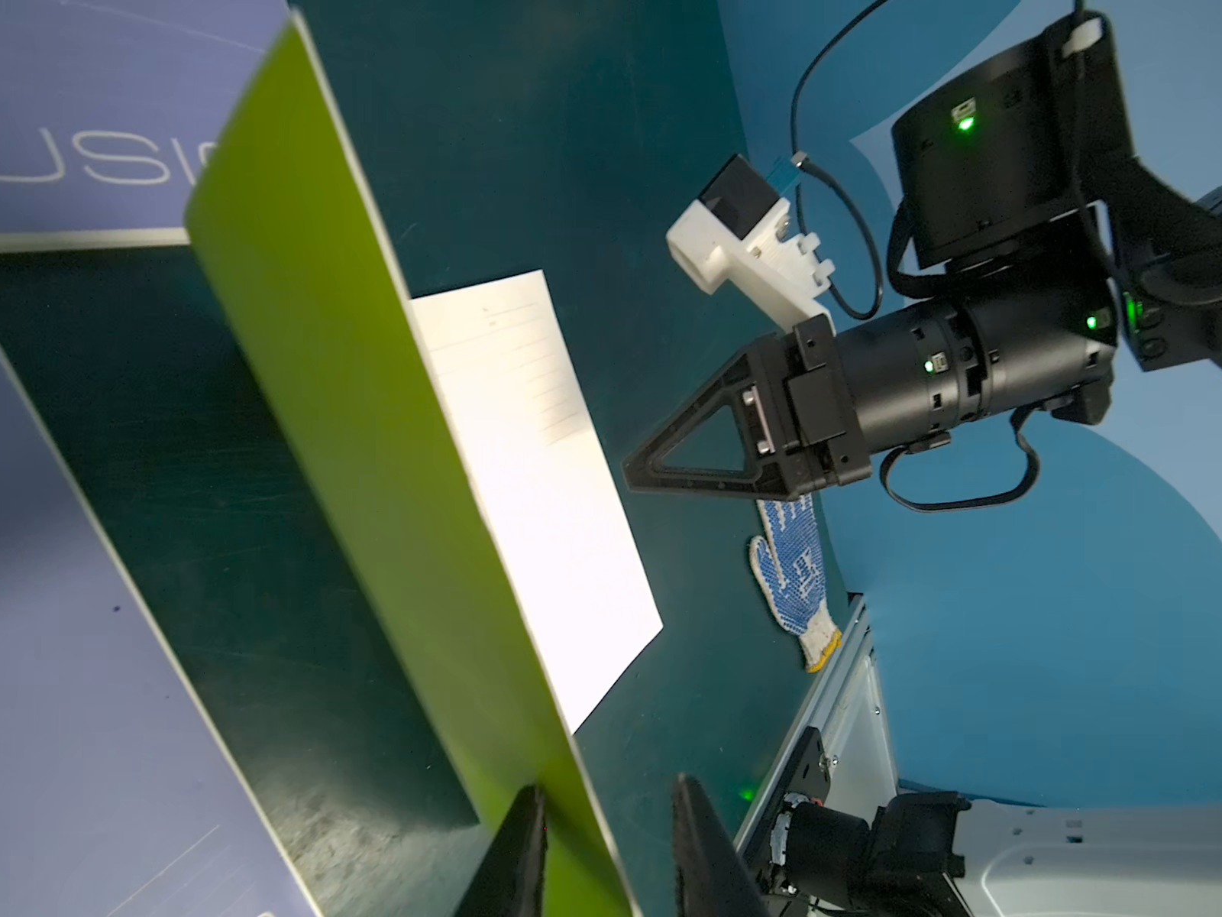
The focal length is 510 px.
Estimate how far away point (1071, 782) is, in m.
0.580
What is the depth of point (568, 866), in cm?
10.3
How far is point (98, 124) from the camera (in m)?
0.150
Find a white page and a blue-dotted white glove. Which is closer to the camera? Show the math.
White page: pixel (491, 329), depth ≈ 24.6 cm
Blue-dotted white glove: pixel (786, 555), depth ≈ 47.0 cm
Compare the depths: 24.6 < 47.0
Closer to the camera: white page
